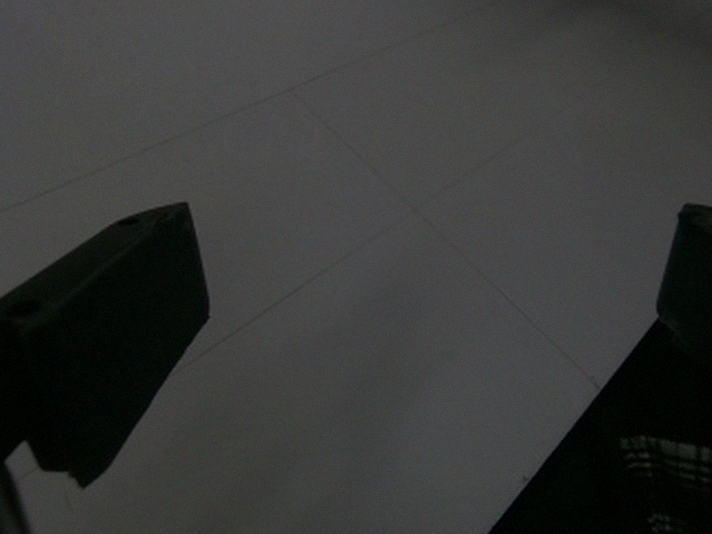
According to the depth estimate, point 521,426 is 173 mm from the camera.
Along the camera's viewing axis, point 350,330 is 185 mm out.
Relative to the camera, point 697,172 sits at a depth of 258 mm.
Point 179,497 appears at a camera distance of 150 mm.
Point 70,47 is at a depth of 241 mm.
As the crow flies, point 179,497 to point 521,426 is 117 mm.
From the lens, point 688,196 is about 247 mm away.
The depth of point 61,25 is 249 mm.
